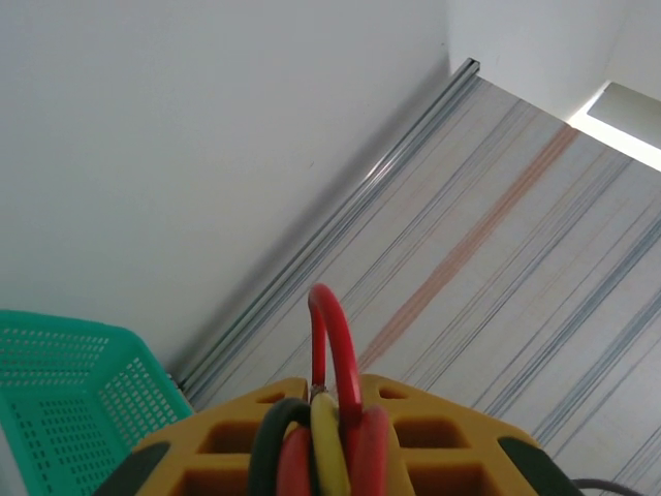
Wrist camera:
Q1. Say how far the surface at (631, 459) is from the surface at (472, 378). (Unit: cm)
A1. 25.2

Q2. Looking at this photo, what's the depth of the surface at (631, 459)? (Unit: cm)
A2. 62.0

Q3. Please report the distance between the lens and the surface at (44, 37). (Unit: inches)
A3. 15.7

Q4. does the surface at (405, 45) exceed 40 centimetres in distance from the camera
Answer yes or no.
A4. Yes

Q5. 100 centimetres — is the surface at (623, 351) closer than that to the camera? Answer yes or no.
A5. Yes

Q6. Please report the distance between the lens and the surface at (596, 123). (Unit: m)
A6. 2.204

